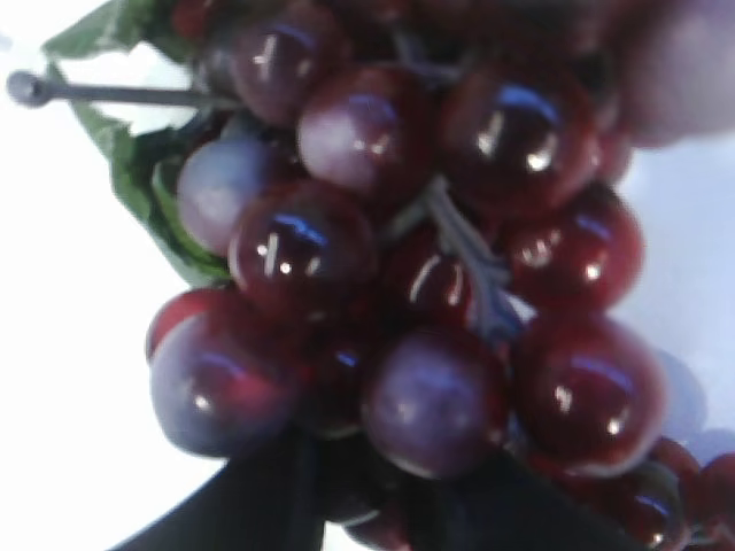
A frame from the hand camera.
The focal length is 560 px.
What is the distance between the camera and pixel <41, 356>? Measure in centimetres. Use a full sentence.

The depth of pixel <41, 356> is 16.5 cm.

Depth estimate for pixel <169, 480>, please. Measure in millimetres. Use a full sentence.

In camera coordinates, pixel <169, 480> has a depth of 158 mm.

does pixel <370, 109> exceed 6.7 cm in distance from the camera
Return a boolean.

true

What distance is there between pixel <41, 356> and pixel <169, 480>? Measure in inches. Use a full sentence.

The 3D distance between pixel <41, 356> and pixel <169, 480> comes to 2.0 in.

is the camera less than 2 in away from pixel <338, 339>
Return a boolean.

false

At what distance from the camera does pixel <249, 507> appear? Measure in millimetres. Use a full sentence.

Pixel <249, 507> sits 68 mm from the camera.

